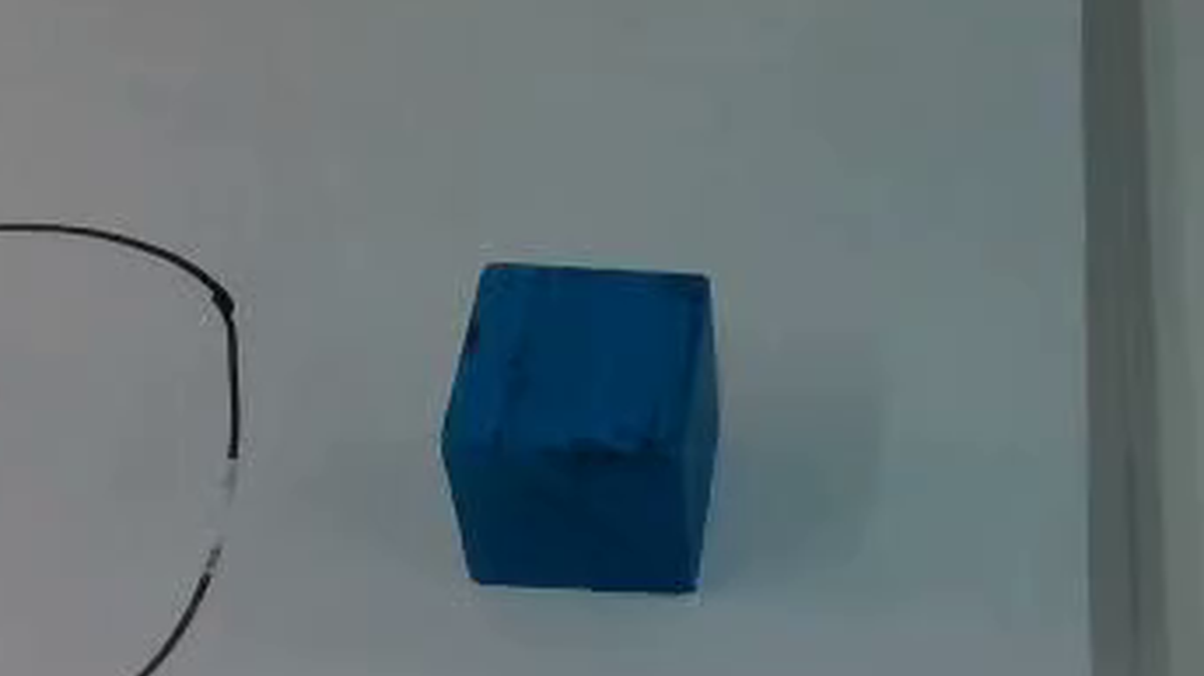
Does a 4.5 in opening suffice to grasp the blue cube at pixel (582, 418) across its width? yes
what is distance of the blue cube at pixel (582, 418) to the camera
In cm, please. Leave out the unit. 42.8
